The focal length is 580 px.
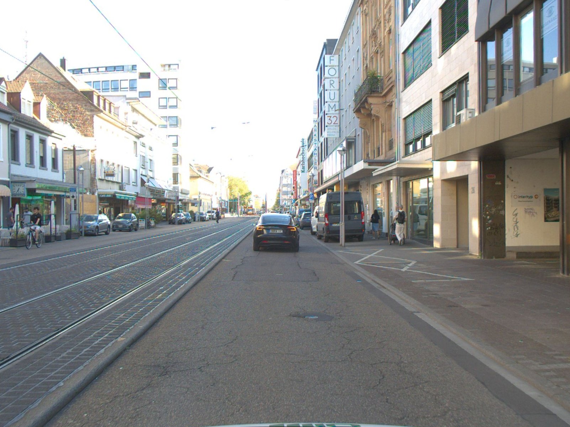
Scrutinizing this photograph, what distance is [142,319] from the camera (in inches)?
304

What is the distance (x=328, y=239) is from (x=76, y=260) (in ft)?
49.5

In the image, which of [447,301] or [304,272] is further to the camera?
[304,272]

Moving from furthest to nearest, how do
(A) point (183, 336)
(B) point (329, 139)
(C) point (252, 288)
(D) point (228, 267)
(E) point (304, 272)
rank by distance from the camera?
(B) point (329, 139) → (D) point (228, 267) → (E) point (304, 272) → (C) point (252, 288) → (A) point (183, 336)

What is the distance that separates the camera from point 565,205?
43.0 ft

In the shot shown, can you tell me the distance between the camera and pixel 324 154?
7116 centimetres

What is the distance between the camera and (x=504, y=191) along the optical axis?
18.1 meters

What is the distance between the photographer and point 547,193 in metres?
18.1

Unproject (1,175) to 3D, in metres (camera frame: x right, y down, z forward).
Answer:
(-17.22, -2.20, 34.93)

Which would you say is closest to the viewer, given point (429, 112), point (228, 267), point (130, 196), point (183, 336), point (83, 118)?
point (183, 336)

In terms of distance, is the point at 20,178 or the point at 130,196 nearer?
the point at 20,178

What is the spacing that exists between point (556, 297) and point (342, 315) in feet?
12.8

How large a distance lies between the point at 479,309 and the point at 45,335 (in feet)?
20.0

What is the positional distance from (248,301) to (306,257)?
943cm

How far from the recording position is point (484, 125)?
45.9 feet

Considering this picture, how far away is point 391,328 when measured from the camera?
7494 mm

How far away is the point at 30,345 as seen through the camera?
20.5ft

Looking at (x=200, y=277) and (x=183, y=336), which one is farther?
(x=200, y=277)

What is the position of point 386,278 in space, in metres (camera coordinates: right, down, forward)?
(2.28, 1.40, 12.94)

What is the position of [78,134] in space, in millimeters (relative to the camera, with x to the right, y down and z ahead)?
(-19352, -7030, 53765)

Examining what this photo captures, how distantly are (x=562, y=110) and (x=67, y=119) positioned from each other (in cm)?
5074

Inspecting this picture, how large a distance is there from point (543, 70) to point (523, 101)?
337cm

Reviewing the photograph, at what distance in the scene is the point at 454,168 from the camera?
2112 cm
